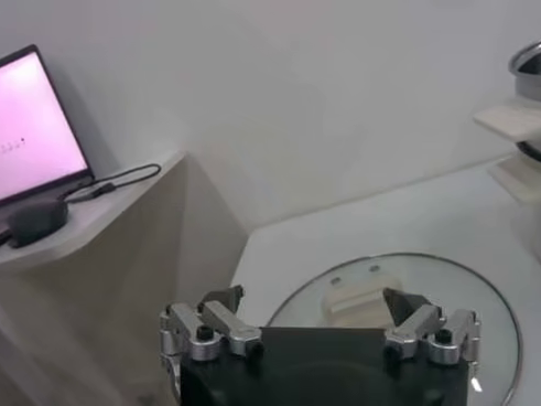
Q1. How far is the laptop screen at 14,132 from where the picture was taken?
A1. 69.4 cm

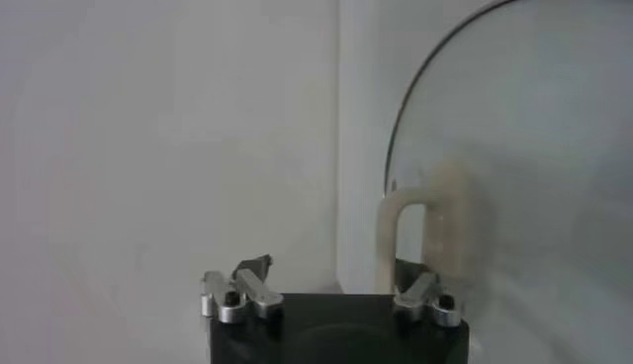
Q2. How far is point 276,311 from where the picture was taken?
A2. 14.8 cm

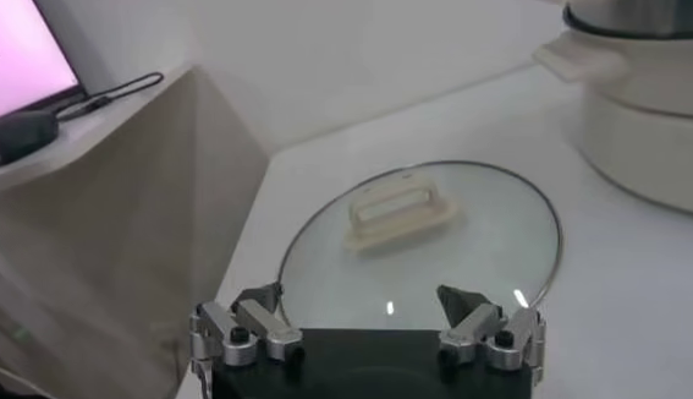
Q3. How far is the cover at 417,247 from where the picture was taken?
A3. 39.6 cm

